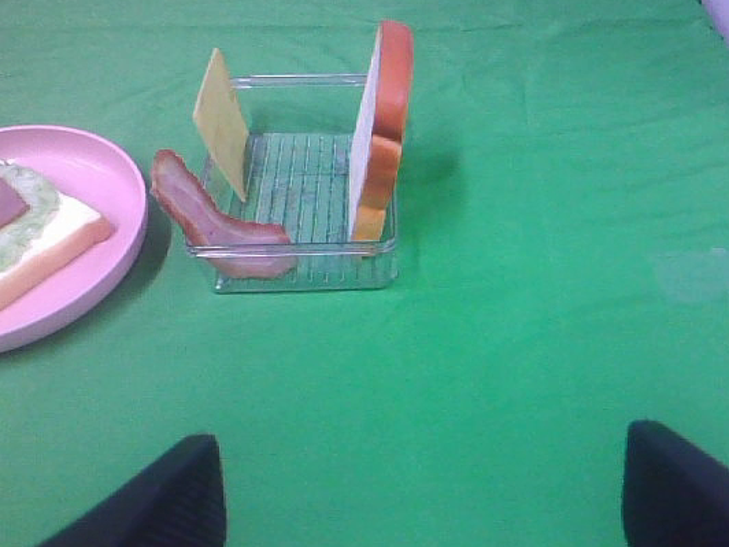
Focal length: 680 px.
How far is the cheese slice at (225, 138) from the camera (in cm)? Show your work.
True size ≈ 9.1 cm
Opposite edges: (204, 74), (245, 197)
Apparent size = √((245 - 204)² + (197 - 74)²) = 130 px
Depth = focal length × true size / apparent size = 680 × 9.1 / 130 = 47.6 cm
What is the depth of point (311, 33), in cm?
67.2
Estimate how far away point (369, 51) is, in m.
0.653
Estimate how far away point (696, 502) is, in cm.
9.4
